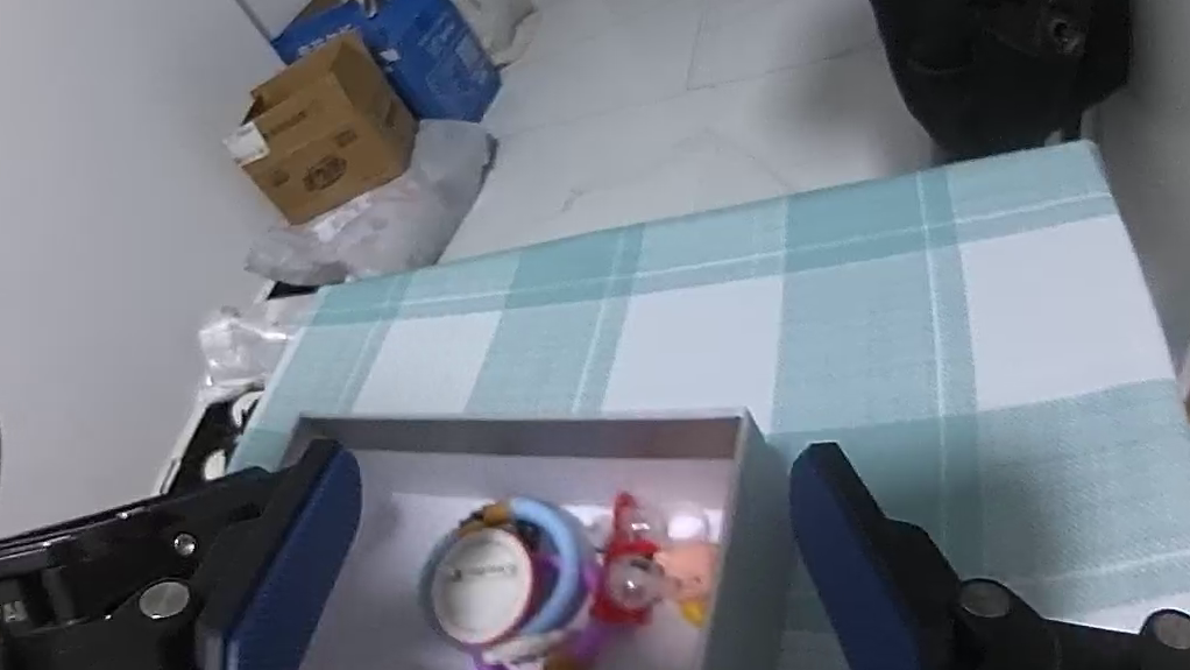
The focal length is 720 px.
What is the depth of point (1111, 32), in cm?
32.7
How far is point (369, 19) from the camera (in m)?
1.24
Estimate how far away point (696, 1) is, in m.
1.44
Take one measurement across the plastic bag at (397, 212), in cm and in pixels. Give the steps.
Physical span ≈ 43.6 cm
Opposite edges: (294, 283), (493, 147)
Span in pixels = √((493 − 294)² + (283 − 147)²) = 241 px
